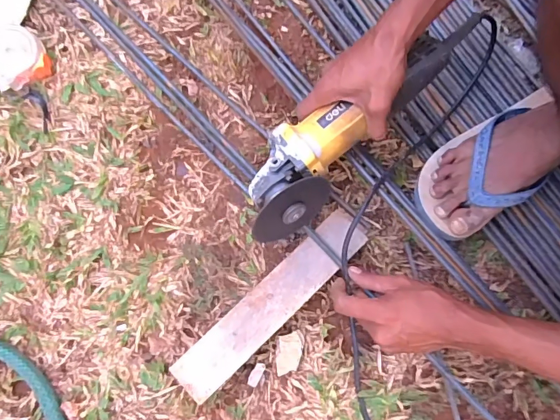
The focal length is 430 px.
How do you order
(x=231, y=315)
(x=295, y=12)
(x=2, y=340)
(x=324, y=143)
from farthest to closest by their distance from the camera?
(x=295, y=12), (x=2, y=340), (x=231, y=315), (x=324, y=143)

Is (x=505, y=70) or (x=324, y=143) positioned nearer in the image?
(x=324, y=143)

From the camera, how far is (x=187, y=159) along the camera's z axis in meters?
0.593

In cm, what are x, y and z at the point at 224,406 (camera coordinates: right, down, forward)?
(-6.9, 24.6, 53.9)

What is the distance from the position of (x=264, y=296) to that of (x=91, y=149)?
309 millimetres

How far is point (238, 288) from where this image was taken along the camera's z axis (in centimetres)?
55.7

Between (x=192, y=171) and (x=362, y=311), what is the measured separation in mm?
295

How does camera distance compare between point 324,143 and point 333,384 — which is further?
point 333,384

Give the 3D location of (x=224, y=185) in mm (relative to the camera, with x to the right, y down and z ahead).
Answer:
(-74, -34, 584)

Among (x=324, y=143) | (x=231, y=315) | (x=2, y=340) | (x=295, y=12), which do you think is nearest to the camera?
(x=324, y=143)

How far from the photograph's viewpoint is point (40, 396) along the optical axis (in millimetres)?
556

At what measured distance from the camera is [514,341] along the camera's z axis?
0.405m

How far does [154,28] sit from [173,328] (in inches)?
16.58

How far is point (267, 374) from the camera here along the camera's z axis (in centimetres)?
54.1

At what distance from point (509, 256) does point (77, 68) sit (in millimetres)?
629

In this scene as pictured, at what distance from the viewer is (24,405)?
55.9 centimetres

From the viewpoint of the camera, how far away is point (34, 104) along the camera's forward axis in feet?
1.929

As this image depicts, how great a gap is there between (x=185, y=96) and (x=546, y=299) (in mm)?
540

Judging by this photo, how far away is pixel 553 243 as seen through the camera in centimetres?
53.0

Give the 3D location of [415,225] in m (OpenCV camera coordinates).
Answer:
(0.160, 0.018, 0.504)

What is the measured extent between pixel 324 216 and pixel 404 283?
146 mm

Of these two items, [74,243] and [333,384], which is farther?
[74,243]

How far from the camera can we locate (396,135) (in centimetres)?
58.9
